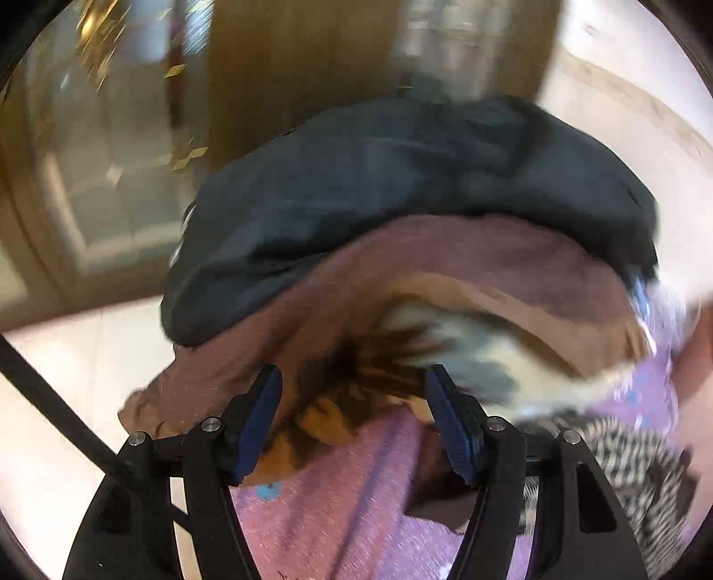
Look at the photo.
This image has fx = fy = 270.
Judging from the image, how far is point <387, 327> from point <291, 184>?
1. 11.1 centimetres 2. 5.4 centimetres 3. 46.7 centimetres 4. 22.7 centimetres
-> 1.
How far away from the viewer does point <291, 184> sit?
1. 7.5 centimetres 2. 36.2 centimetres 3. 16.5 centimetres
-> 3.
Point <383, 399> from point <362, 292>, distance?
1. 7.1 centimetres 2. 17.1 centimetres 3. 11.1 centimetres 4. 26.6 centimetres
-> 1.
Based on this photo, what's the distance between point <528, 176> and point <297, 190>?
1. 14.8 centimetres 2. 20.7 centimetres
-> 1.
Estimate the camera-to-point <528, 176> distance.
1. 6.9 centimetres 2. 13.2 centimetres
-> 2.
